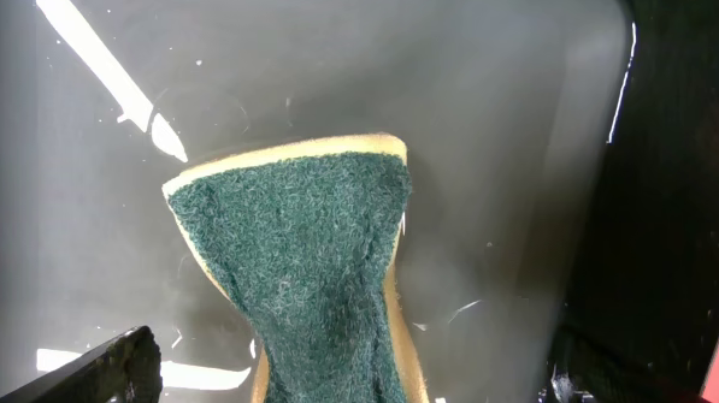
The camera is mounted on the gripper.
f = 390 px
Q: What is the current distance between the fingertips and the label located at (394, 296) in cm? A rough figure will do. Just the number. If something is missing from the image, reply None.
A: None
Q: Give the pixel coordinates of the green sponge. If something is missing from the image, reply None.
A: (312, 292)
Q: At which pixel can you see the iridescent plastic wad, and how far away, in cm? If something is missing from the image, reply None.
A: None
